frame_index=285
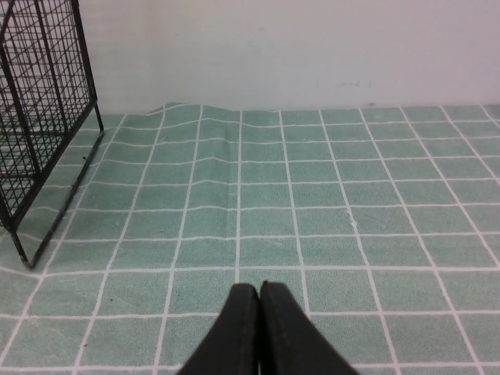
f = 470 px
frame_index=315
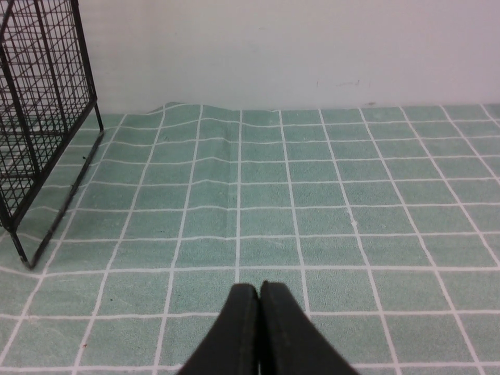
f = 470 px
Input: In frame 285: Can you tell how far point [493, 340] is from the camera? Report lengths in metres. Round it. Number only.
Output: 0.30
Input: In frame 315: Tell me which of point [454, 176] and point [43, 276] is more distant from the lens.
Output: point [454, 176]
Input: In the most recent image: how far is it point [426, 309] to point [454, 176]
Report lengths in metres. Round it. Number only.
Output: 0.18
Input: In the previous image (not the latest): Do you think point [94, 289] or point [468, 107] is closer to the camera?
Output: point [94, 289]
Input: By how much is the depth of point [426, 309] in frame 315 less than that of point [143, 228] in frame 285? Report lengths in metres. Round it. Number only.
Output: 0.08
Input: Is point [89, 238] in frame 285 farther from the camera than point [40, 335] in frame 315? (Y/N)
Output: Y.
